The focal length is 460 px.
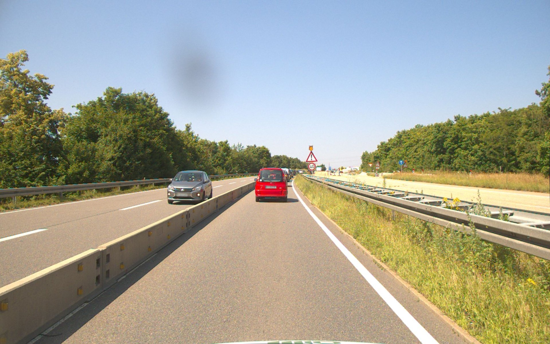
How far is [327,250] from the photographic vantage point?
29.6ft

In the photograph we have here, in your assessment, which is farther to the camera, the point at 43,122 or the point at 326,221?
the point at 43,122

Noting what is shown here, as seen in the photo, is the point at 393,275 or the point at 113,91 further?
the point at 113,91

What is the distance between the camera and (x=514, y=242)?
5.38m

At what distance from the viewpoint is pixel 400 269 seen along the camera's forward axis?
6894mm

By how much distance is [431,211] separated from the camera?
8323 mm

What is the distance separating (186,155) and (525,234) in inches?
2346

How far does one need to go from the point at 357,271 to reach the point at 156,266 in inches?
125

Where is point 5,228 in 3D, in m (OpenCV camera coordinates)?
(-7.23, 1.50, 12.19)

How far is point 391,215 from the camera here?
40.7 ft

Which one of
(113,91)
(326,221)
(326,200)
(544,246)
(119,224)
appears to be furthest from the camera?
(113,91)

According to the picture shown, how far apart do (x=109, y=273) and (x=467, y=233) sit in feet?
15.7

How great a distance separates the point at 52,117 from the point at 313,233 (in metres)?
25.6

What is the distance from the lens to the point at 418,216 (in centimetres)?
878

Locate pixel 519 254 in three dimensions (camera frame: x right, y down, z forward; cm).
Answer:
(298, 100, 573)

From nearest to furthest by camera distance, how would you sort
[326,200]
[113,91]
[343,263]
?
[343,263] → [326,200] → [113,91]

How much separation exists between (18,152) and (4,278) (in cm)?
2386

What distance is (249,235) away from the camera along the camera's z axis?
11.1 m

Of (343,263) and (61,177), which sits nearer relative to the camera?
(343,263)

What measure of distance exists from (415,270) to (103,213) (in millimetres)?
13126

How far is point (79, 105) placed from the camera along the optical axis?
4250cm

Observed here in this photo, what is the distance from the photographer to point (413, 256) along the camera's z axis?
7.31 metres

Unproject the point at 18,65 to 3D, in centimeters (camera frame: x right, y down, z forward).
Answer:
(-1716, -651, 3037)
